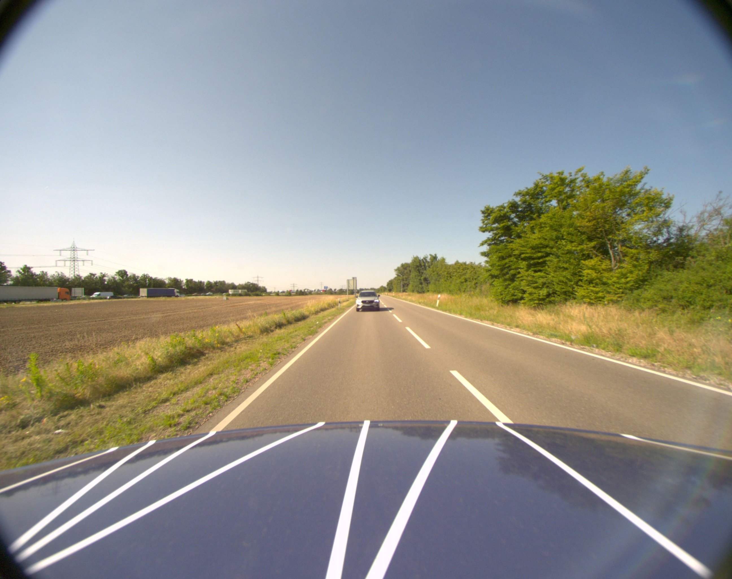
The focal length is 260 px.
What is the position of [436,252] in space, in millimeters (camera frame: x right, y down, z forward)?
(12155, -6946, 45455)

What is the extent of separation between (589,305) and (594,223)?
3286 millimetres

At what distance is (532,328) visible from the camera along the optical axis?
9992 mm

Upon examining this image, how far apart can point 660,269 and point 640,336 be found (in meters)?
4.65

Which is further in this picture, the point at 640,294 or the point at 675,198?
the point at 640,294

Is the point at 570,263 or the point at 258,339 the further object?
the point at 570,263

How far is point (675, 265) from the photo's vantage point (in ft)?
28.4

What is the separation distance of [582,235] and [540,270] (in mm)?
2339

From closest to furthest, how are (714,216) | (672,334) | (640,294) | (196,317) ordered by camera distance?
(672,334), (640,294), (714,216), (196,317)

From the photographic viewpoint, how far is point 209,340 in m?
7.84

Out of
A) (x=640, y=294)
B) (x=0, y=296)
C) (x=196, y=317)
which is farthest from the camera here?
(x=0, y=296)

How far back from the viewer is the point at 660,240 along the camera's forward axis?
9.48 metres

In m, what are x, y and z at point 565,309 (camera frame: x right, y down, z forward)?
(8.91, 0.75, 11.57)

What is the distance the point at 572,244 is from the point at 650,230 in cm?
295

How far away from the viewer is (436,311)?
18676mm

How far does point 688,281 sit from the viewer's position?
7.41m

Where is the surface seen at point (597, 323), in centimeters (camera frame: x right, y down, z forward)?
(835, 111, 931)

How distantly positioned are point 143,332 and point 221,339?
1127cm

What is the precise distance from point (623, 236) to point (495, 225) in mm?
8188

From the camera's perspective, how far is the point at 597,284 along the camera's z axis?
10128mm

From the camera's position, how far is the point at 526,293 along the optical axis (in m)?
14.9

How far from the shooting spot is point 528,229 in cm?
1375

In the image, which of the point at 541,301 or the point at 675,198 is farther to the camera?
the point at 541,301
